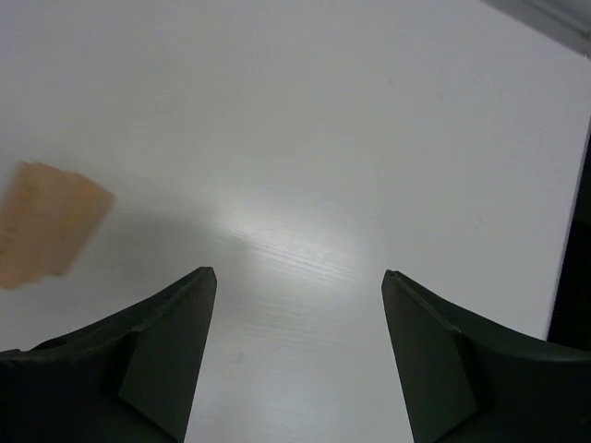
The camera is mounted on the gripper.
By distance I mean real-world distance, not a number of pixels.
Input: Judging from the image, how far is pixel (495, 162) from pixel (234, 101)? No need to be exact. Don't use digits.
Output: three hundred five millimetres
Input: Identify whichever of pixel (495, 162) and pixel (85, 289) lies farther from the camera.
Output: pixel (495, 162)
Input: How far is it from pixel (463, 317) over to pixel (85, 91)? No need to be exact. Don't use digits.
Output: three hundred forty-three millimetres
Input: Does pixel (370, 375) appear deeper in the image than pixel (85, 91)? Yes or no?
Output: yes
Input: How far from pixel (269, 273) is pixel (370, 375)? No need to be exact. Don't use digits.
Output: one hundred fifty-five millimetres
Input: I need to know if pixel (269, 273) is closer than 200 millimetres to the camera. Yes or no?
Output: no
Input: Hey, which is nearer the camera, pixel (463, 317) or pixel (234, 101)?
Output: pixel (463, 317)
